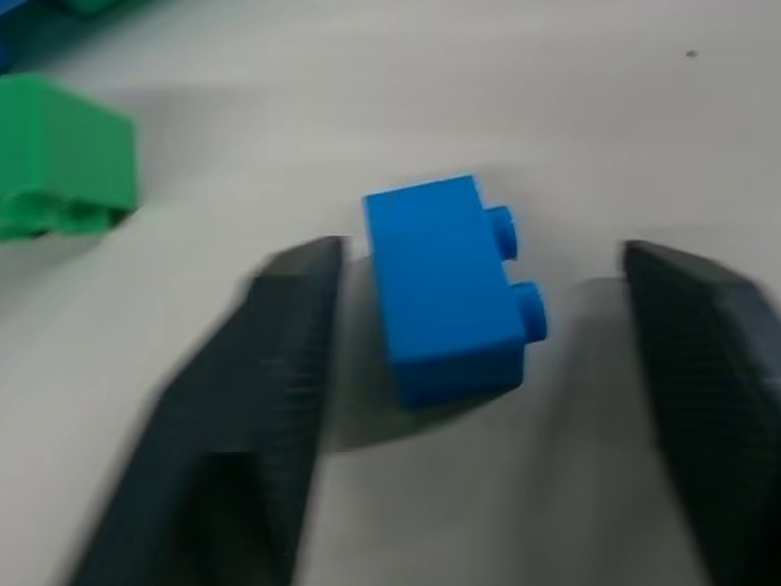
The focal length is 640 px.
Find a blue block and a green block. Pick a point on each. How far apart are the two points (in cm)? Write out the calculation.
Blue block: at (460, 328), depth ≈ 9.3 cm
Green block: at (26, 159), depth ≈ 10.9 cm
Offset in the image plane ≈ 8.0 cm
Depth offset = 10.9 − 9.3 = 1.6 cm
Distance = √(offset in the image plane² + depth offset²) = √(8.0² + 1.6²) = 8.2 cm
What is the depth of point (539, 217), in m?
0.112
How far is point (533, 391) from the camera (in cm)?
9.5
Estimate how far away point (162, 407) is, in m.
0.067
